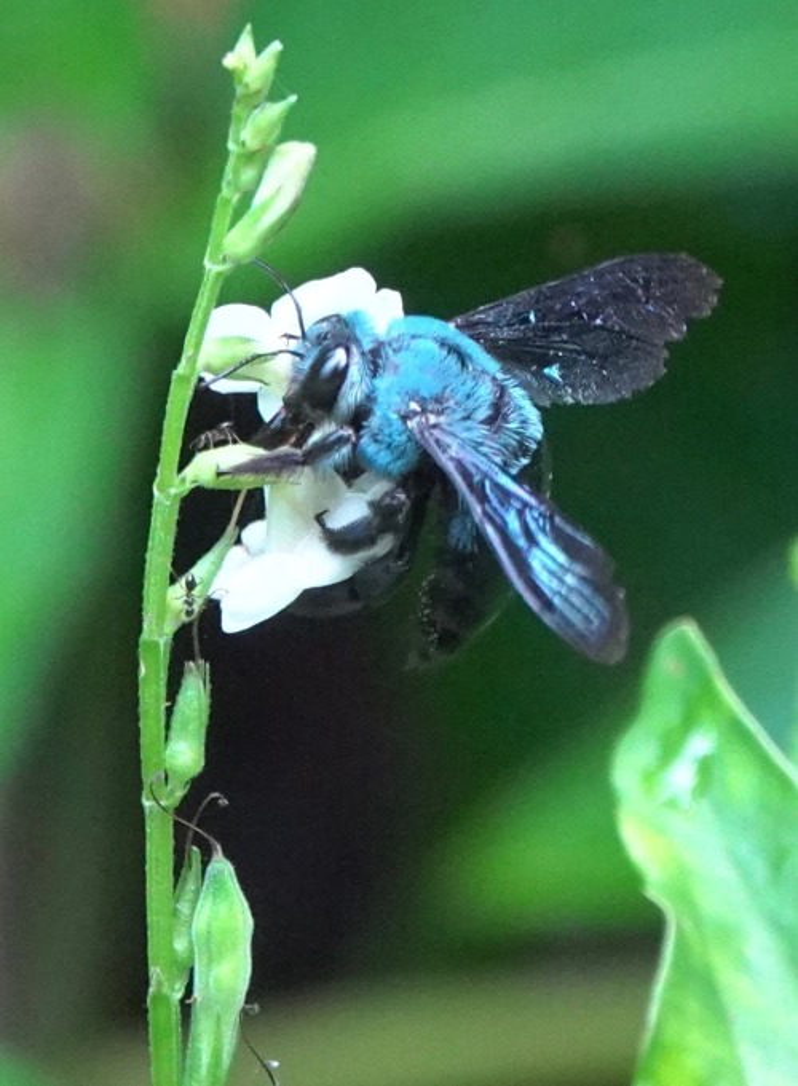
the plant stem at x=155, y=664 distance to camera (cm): 12.2
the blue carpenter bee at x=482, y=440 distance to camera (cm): 14.3
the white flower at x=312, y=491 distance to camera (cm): 14.3
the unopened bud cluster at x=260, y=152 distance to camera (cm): 11.9
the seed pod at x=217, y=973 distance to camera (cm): 12.6
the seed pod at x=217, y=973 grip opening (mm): 3
